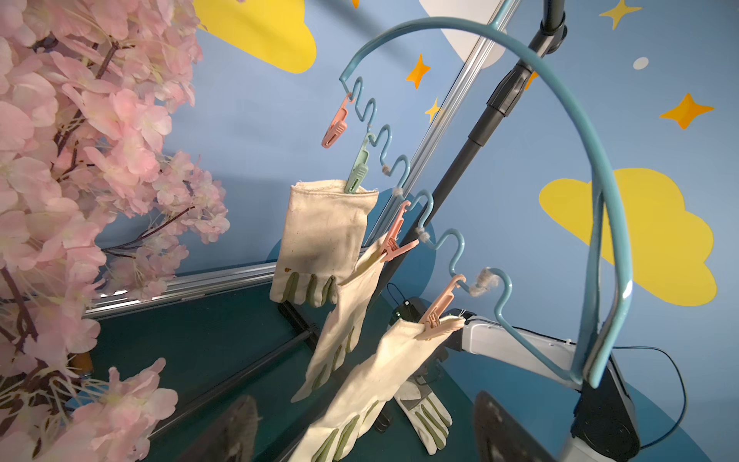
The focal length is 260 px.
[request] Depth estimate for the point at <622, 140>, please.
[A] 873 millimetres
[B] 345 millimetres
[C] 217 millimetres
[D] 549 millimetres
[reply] [D] 549 millimetres
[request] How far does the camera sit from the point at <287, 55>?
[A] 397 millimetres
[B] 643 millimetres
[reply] [A] 397 millimetres
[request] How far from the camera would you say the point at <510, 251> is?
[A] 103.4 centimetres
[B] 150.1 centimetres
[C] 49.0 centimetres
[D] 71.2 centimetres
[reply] [D] 71.2 centimetres
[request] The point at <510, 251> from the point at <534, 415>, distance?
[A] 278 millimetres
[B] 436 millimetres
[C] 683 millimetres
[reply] [B] 436 millimetres
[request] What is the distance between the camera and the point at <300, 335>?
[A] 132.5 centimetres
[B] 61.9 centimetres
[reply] [B] 61.9 centimetres
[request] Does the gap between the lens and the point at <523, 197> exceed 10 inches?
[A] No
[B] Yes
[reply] [B] Yes
